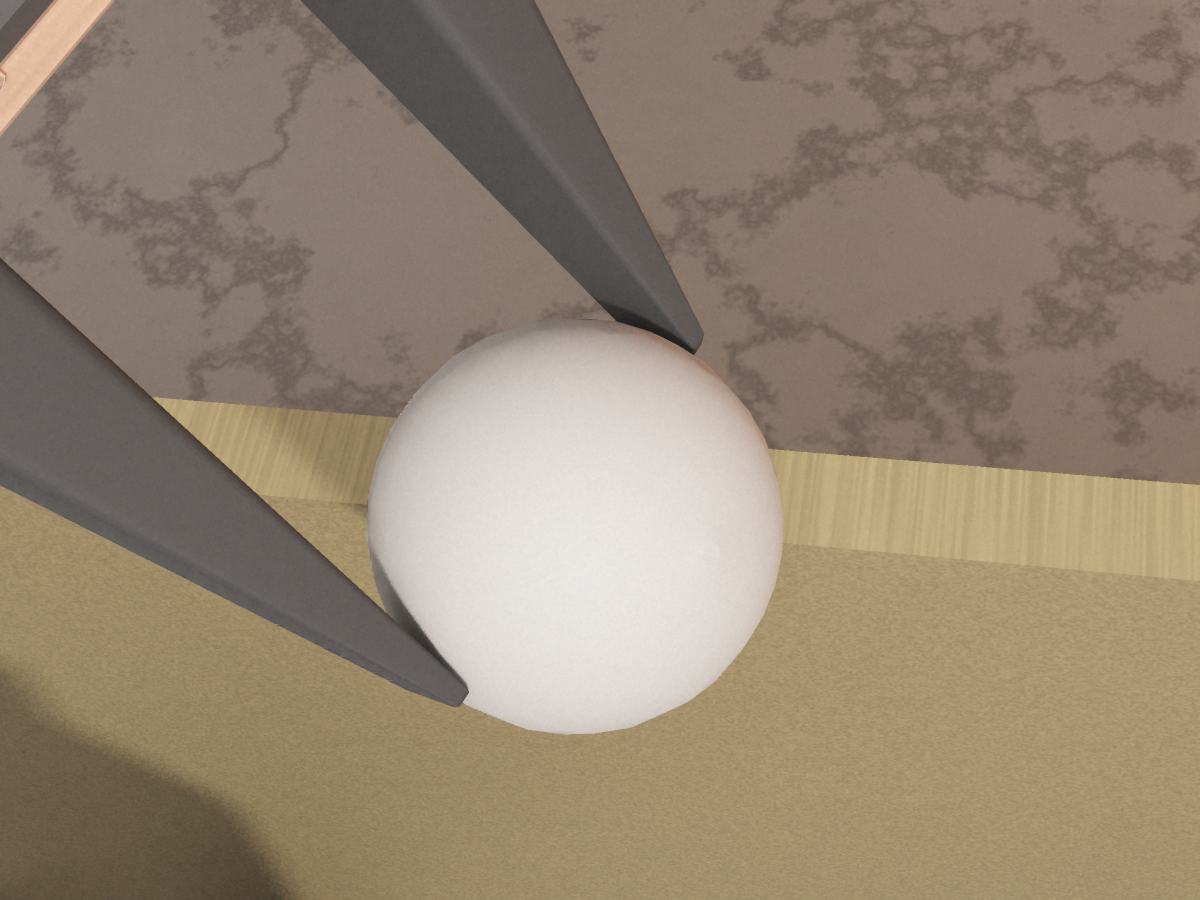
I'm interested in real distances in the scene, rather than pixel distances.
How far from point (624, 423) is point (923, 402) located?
1277 millimetres

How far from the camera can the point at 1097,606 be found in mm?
368

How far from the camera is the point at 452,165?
173.2cm

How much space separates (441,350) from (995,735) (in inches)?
48.46

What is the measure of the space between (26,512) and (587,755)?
0.137 m

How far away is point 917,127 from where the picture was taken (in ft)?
5.590

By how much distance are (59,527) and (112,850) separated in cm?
19.0

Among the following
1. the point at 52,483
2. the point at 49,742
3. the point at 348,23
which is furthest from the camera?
the point at 49,742

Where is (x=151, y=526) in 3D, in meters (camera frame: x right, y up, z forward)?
(-0.059, -0.010, 0.265)

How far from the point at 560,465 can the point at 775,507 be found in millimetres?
40

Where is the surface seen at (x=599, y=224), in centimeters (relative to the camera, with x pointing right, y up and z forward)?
(0.0, 3.5, 30.9)

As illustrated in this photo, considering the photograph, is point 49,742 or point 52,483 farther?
point 49,742

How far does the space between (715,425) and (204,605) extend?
16.3 cm

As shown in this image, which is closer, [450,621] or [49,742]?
[450,621]

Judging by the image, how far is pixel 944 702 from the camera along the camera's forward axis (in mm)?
410

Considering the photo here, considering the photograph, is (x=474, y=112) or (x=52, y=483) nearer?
(x=52, y=483)

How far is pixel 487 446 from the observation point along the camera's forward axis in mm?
297

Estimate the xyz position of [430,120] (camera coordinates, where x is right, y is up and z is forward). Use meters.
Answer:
(-0.026, 0.051, 0.311)

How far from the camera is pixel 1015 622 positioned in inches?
14.86

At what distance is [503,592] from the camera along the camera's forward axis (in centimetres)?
29.5

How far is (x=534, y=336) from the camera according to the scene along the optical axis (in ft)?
1.022

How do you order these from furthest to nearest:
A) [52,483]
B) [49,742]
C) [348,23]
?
1. [49,742]
2. [348,23]
3. [52,483]

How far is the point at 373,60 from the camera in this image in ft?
0.998
